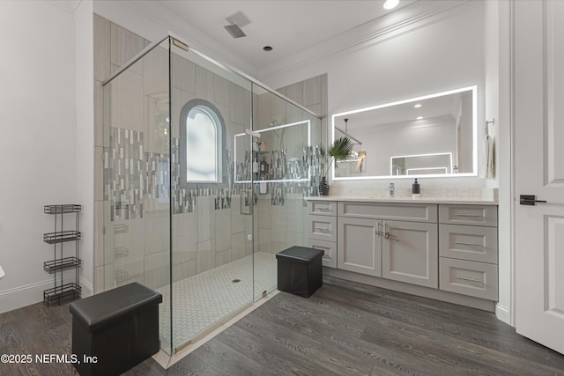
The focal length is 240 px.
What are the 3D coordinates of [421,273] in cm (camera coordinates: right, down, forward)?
(130, 79, 219)

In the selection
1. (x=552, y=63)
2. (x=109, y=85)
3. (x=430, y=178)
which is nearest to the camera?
(x=552, y=63)

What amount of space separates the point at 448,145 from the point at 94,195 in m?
3.55

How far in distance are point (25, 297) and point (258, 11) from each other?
368 centimetres

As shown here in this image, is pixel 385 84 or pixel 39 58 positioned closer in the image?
pixel 39 58

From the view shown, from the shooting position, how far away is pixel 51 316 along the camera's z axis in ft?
6.42

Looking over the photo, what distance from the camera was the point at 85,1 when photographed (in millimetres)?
2215

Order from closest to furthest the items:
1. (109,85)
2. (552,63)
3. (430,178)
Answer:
(552,63) → (109,85) → (430,178)

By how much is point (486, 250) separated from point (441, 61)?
2.01m

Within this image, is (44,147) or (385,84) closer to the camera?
(44,147)

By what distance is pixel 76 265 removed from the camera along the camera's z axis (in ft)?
7.50

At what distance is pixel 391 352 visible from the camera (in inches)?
58.7

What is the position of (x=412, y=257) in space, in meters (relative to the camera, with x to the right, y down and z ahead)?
(1.24, 0.66, 2.24)

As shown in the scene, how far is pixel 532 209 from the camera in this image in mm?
1583

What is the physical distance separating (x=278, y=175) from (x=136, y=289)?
1694mm

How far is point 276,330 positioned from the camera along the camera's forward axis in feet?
5.65

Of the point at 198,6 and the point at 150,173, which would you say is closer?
the point at 150,173

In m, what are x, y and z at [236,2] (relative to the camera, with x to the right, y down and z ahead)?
(-0.50, -2.04, 2.60)

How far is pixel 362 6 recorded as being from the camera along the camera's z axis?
2652 mm

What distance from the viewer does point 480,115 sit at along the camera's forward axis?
2.37 meters

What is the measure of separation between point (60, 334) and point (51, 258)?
2.97 ft

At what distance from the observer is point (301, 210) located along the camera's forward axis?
3.01 metres

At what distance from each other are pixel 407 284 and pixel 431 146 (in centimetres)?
151
